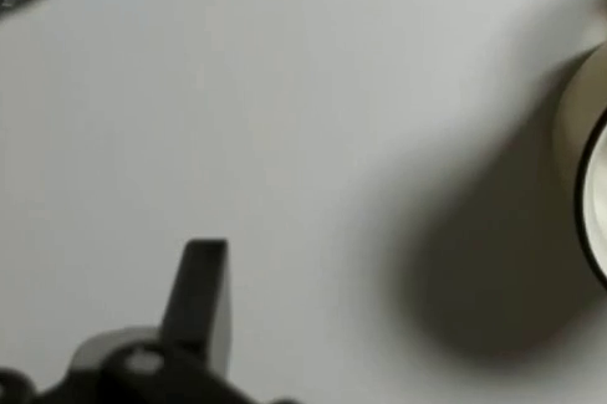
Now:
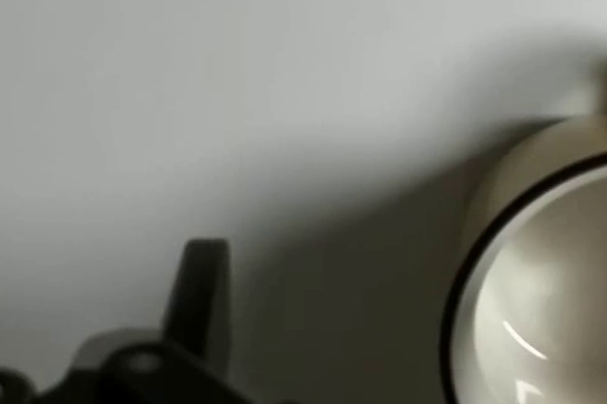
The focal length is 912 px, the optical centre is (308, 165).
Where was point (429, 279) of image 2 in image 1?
[546, 208]
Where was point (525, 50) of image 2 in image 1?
[542, 13]
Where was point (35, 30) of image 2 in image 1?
[179, 158]
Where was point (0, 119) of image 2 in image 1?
[180, 233]
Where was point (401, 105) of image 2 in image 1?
[469, 92]
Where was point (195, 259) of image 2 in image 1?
on the gripper
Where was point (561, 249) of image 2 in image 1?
out of view
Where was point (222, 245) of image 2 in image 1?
on the gripper
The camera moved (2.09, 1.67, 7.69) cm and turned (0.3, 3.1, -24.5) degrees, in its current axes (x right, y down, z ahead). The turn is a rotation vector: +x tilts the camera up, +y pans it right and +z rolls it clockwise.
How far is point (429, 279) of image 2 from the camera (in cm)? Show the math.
Match in image 1: (546, 208)
Lens distortion: small
Corrected for the turn = (546, 208) rotated by (-0.3, -3.1, 24.5) degrees = (456, 296)
Shift in x = 456 - 429 = 27 px
Pixels from centre = 456 - 308 = 148 px
Depth = (focal length * move right - pixels from centre * move ahead) / shift = (912 * 2.09 - 148 * 7.69) / 27 = (1906.08 - 1138.12) / 27 = 767.96 / 27 = 28.4 cm
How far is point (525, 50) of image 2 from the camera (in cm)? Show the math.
Match in image 1: (542, 13)
Lens distortion: small
Corrected for the turn = (542, 13) rotated by (-0.3, -3.1, 24.5) degrees = (532, 119)
Shift in y = 119 - 50 = 69 px
Pixels from centre = 119 - 165 = -46 px
Depth = (focal length * move down - pixels from centre * move ahead) / shift = (912 * 1.67 - (-46) * 7.69) / 69 = (1523.04 - (-353.74)) / 69 = 1876.78 / 69 = 27.2 cm
